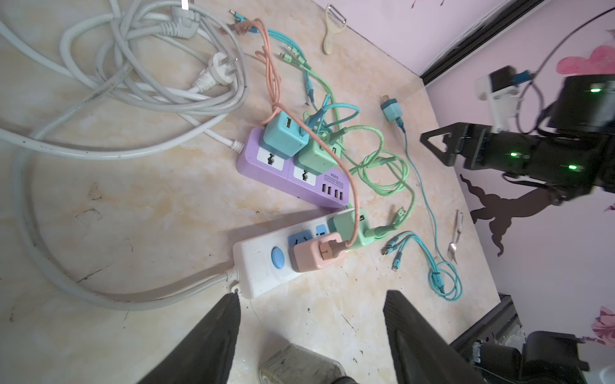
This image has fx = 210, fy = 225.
Where's the white power strip at (255, 256) relative to the claw, left or right? Use a full sentence.
Horizontally, the white power strip at (255, 256) is offset from the gripper to the left.
L/R offset to the purple power strip at (261, 165) from the tips? Use a full sentence.
The left/right gap between the gripper fingers and the purple power strip at (261, 165) measures 54 millimeters left.
What is the remaining forward travel for the fingers to reach the purple power strip at (261, 165)? Use a full sentence.
Counting only the direction the gripper points, the purple power strip at (261, 165) is ahead of the jaw tips by 167 millimeters.
After going 220 millimeters forward, am I still short of the white power strip at (255, 256)? Answer yes or no.
No
